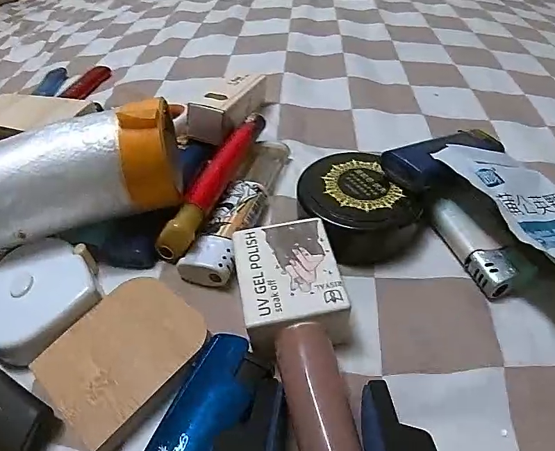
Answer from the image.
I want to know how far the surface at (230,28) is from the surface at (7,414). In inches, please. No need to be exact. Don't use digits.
thirteen inches

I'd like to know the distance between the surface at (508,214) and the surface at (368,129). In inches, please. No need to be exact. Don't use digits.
four inches

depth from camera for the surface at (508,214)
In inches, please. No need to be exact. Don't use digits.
five inches

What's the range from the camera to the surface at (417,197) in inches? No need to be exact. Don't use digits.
six inches

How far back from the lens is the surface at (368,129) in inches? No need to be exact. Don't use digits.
eight inches

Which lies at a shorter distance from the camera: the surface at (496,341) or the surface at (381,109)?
the surface at (496,341)

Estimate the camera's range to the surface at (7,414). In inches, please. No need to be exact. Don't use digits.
four inches

